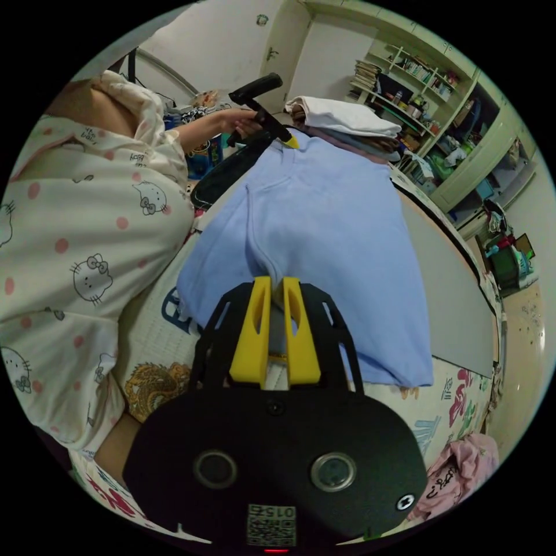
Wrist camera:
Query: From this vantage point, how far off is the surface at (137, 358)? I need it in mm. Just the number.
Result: 210
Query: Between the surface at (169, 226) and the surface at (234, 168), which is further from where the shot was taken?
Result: surface at (234, 168)
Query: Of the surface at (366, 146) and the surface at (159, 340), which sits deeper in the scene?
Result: surface at (366, 146)
